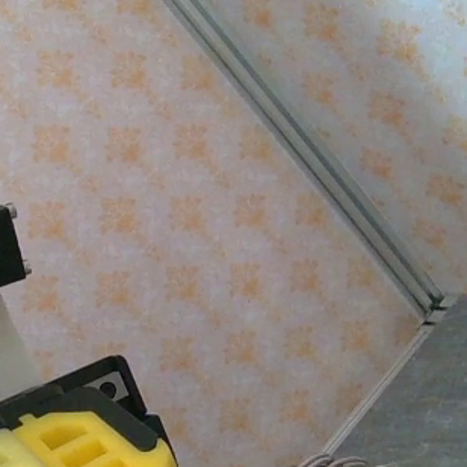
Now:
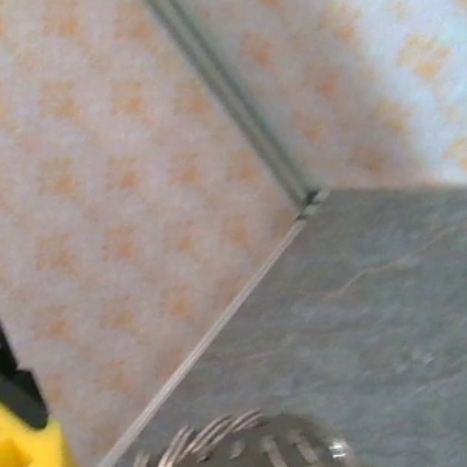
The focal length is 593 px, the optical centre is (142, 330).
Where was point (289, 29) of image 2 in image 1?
[412, 144]
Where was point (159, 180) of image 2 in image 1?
[280, 287]
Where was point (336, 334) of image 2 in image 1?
out of view
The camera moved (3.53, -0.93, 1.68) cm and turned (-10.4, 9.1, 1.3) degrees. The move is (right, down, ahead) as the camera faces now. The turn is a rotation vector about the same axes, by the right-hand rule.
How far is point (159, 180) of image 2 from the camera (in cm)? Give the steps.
In image 1: (280, 287)
Lens distortion: small
Without the rotation = (280, 287) rotated by (10.4, -9.1, -1.3) degrees = (184, 176)
Disparity in x = 184 - 159 = 25 px
Pixels from centre = 184 - 142 = 42 px
Depth = (focal length · move right - pixels from centre · move ahead) / disparity = (593 · 3.53 - 42 · 1.68) / 25 = (2093.29 - 70.56) / 25 = 2022.73 / 25 = 80.9 cm
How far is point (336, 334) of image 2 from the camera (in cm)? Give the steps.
In image 1: out of view, so can't triangulate
Depth ≈ 64.4 cm
